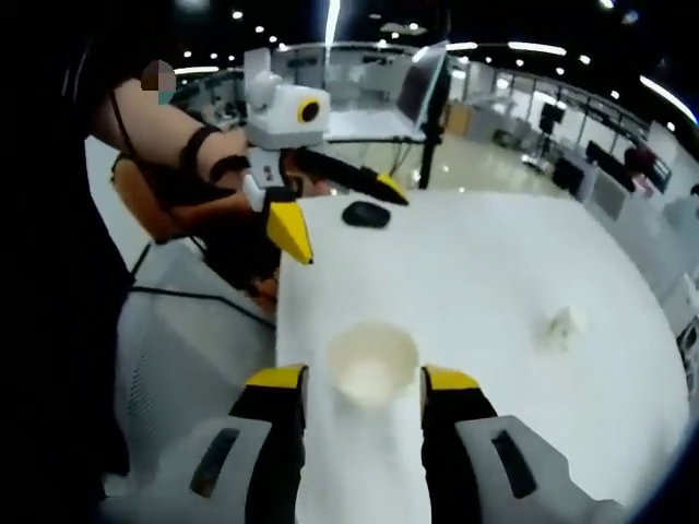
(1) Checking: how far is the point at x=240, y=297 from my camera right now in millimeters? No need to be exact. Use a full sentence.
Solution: In camera coordinates, the point at x=240, y=297 has a depth of 282 mm.
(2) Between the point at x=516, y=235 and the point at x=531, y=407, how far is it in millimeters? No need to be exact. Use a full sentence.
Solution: Measured in 3D, the distance from the point at x=531, y=407 to the point at x=516, y=235 is 392 mm.
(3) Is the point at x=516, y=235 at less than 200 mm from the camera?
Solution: no
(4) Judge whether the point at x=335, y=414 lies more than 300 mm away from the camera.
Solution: no
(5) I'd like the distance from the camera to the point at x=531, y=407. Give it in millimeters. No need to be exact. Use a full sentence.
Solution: Relative to the camera, the point at x=531, y=407 sits at a depth of 199 mm.
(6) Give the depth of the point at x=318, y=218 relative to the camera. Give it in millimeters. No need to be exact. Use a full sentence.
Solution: As far as I can tell, the point at x=318, y=218 is 468 mm from the camera.
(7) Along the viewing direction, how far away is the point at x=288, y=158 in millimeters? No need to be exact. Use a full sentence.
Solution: In camera coordinates, the point at x=288, y=158 has a depth of 230 mm.
